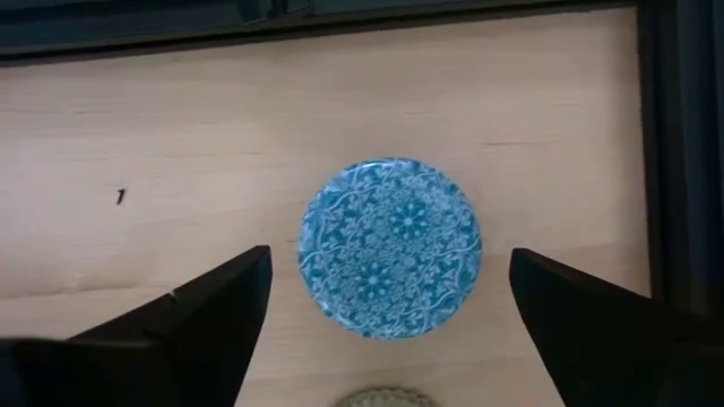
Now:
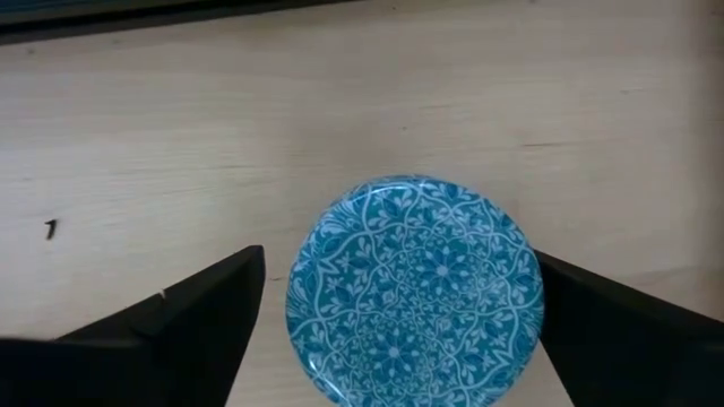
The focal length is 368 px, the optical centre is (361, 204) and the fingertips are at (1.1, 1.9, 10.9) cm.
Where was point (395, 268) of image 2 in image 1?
[375, 218]
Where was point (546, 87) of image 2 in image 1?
[503, 101]
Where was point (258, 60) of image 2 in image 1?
[283, 75]
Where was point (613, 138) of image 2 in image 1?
[553, 141]
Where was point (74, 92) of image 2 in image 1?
[143, 94]
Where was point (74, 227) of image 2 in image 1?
[138, 196]
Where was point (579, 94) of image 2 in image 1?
[528, 107]
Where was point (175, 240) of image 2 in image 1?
[215, 207]
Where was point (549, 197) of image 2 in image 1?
[504, 183]
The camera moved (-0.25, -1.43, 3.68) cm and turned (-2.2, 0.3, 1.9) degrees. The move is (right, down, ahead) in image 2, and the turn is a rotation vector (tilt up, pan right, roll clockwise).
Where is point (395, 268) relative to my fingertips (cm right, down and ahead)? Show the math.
In image 1: (375, 218)
Lens distortion: small
With the camera's turn undone = (375, 218) rotated by (2.2, -0.3, -1.9) degrees = (373, 203)
Disparity in y = 203 - 268 = -65 px
Pixels from centre = 203 - 204 = -1 px
Depth = (focal length * move down - pixels from centre * move ahead) / disparity = (368 * (-1.43) - (-1) * 3.68) / (-65) = (-526.24 - (-3.68)) / (-65) = -522.56 / (-65) = 8.0 cm
Right of the camera = (x - centre x) * depth / focal length = (395 - 361) * 8.0 / 368 = 0.7 cm
Down from the camera = (y - centre y) * depth / focal length = (268 - 204) * 8.0 / 368 = 1.4 cm
Offset = (right, down, depth) - fingertips = (0.7, 1.4, 8.0) - (1.1, 1.9, 10.9) = (-0.4, -0.5, -2.9) cm
Is that point where the fingertips would close? maybe
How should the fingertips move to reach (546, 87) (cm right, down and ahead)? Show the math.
In image 1: (503, 101)
Lens distortion: small
With the camera's turn undone = (503, 101) rotated by (2.2, -0.3, -1.9) degrees = (499, 81)
Disparity in x = 499 - 546 = -47 px
Pixels from centre = 499 - 361 = 138 px
Depth = (focal length * move right - pixels from centre * move ahead) / disparity = (368 * (-0.25) - 138 * 3.68) / (-47) = (-92 - 507.84) / (-47) = -599.84 / (-47) = 12.8 cm
Right of the camera = (x - centre x) * depth / focal length = (546 - 361) * 12.8 / 368 = 6.4 cm
Down from the camera = (y - centre y) * depth / focal length = (87 - 204) * 12.8 / 368 = -4.1 cm
Offset = (right, down, depth) - fingertips = (6.4, -4.1, 12.8) - (1.1, 1.9, 10.9) = (5.3, -6.0, 1.9) cm
Is that point where the fingertips would close? no
